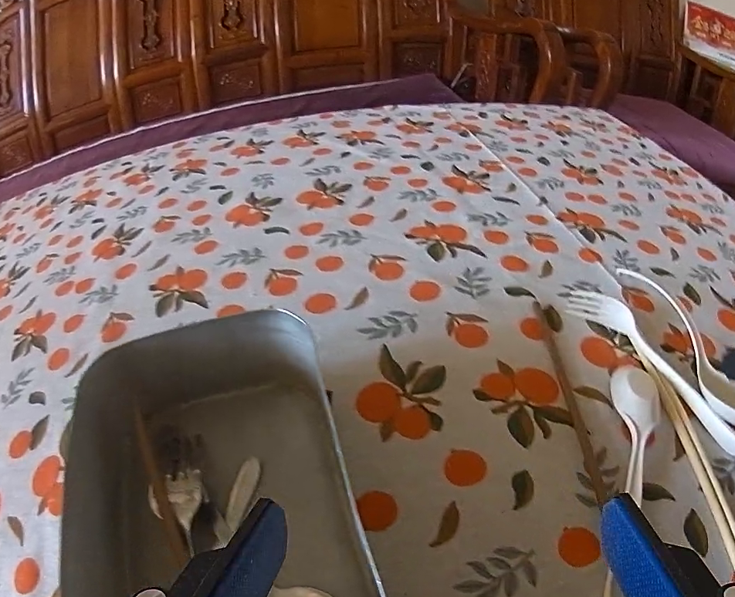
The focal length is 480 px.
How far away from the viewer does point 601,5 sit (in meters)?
1.149

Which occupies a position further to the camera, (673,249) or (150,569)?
(673,249)

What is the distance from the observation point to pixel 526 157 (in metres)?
0.504

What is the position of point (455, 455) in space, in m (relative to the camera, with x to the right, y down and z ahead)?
(0.043, 0.077, 0.220)

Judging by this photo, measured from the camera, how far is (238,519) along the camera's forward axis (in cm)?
19.6

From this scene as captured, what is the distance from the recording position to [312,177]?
18.61 inches

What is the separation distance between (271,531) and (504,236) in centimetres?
31.9

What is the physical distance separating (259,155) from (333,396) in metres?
0.371

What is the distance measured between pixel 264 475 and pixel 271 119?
36.68 inches

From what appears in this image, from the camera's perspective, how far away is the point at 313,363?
0.229 metres

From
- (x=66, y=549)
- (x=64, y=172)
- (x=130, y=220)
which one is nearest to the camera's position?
(x=66, y=549)

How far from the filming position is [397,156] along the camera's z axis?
0.506 m

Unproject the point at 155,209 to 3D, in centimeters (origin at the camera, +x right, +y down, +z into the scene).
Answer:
(-21.9, -9.7, 45.1)

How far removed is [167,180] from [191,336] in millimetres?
353

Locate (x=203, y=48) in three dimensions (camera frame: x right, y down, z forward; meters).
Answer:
(-0.450, -0.667, 1.081)

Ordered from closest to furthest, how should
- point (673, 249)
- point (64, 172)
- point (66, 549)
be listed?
point (66, 549), point (673, 249), point (64, 172)

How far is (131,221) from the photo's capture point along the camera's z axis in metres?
0.439

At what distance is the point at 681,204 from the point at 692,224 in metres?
0.047

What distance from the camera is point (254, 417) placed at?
9.54 inches

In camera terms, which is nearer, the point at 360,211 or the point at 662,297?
the point at 662,297

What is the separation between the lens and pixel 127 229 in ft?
1.399

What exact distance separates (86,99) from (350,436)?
131.0 cm

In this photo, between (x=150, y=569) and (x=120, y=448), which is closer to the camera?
(x=150, y=569)
